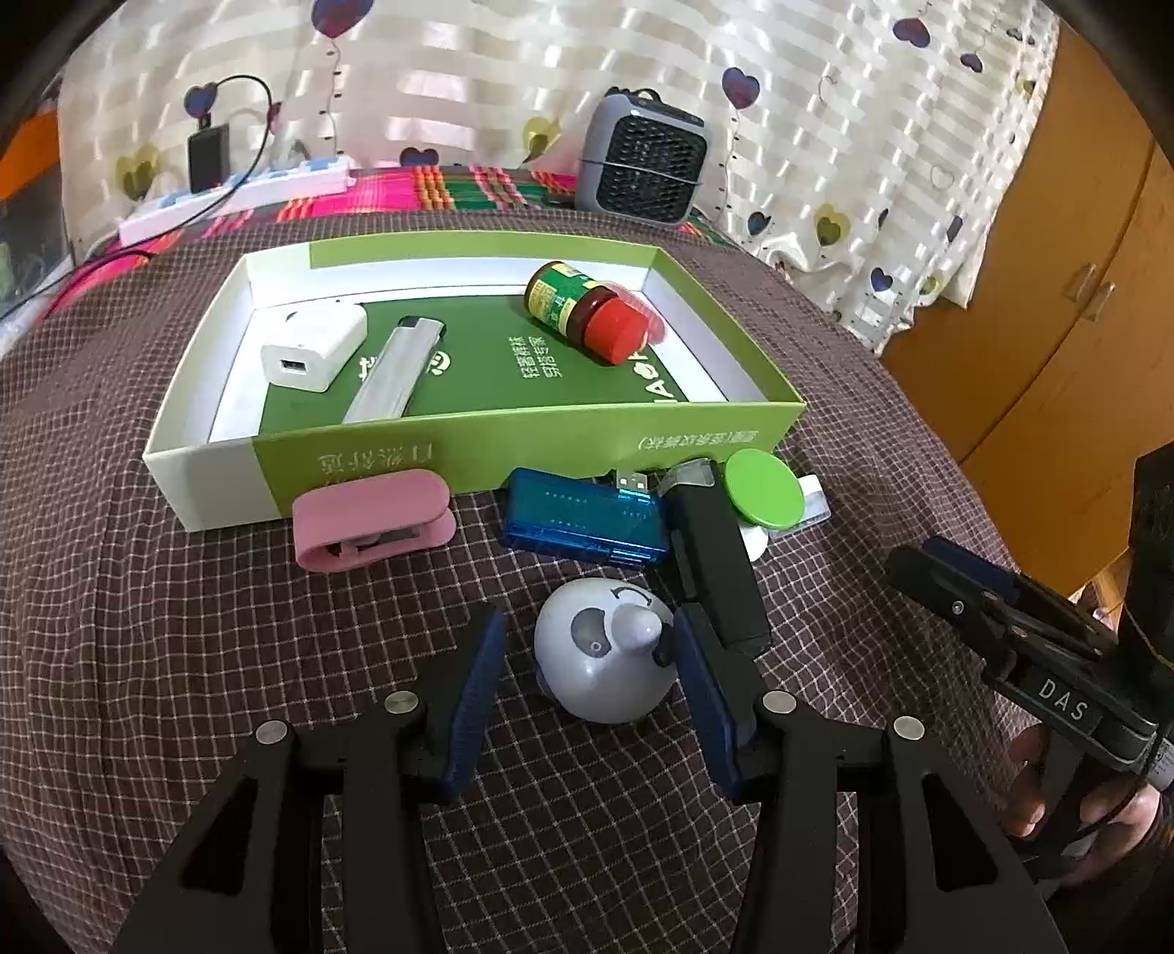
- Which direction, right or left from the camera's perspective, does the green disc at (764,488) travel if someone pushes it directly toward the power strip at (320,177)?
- Left.
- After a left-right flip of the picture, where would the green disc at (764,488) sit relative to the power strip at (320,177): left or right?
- Left.
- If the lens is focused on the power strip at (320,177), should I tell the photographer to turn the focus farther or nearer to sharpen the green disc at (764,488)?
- Nearer.
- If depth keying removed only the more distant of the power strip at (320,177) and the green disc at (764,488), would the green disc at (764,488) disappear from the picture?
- No.
